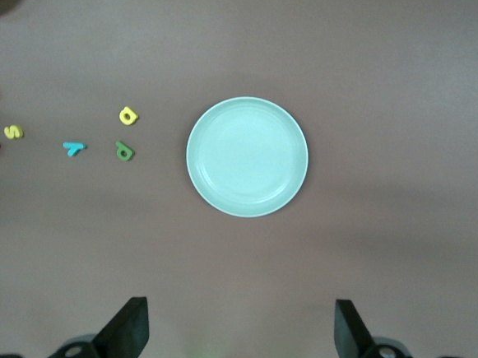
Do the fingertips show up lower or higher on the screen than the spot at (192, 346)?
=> Higher
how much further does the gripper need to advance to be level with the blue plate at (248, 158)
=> About 38.9 centimeters
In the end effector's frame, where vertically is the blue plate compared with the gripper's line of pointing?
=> 7.0 centimeters up
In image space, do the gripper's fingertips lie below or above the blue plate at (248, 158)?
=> Below
